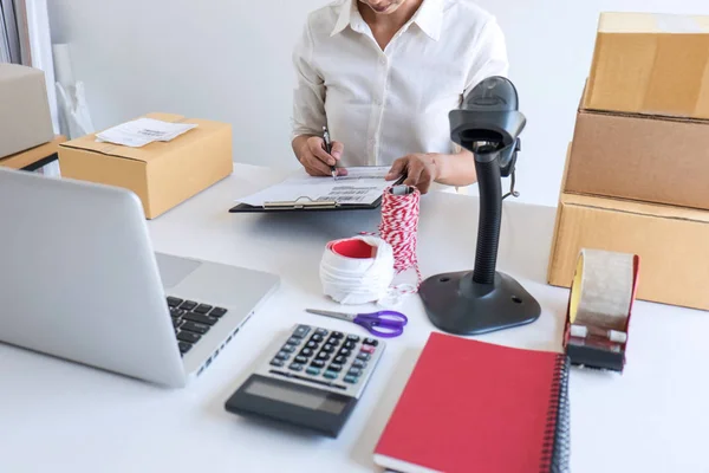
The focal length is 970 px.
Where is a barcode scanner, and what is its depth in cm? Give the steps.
Location: (492, 164)
Endpoints: (475, 332), (494, 77)
Size in pixels = √((494 − 475)² + (332 − 77)²) = 256 px
Actual size ≈ 29.7 cm
Distance = focal length × actual size ÷ size in pixels = 970 × 29.7 ÷ 256 = 112.5 cm
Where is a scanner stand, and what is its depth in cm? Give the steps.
Location: (476, 303)
Endpoints: (422, 299), (540, 309)
Size in pixels = √((540 − 422)² + (309 − 299)²) = 118 px
Actual size ≈ 14.0 cm
Distance = focal length × actual size ÷ size in pixels = 970 × 14.0 ÷ 118 = 115.1 cm
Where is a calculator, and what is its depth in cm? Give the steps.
Location: (310, 378)
Endpoints: (227, 409), (383, 350)
Size in pixels = √((383 − 227)² + (409 − 350)²) = 167 px
Actual size ≈ 17.4 cm
Distance = focal length × actual size ÷ size in pixels = 970 × 17.4 ÷ 167 = 101.1 cm
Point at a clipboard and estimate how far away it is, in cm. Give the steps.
Location: (310, 205)
Endpoints: (229, 212), (404, 179)
Size in pixels = √((404 − 229)² + (212 − 179)²) = 178 px
Actual size ≈ 24.9 cm
Distance = focal length × actual size ÷ size in pixels = 970 × 24.9 ÷ 178 = 135.7 cm
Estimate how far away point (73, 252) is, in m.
0.961
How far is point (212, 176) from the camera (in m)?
1.544
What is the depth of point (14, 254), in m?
0.987
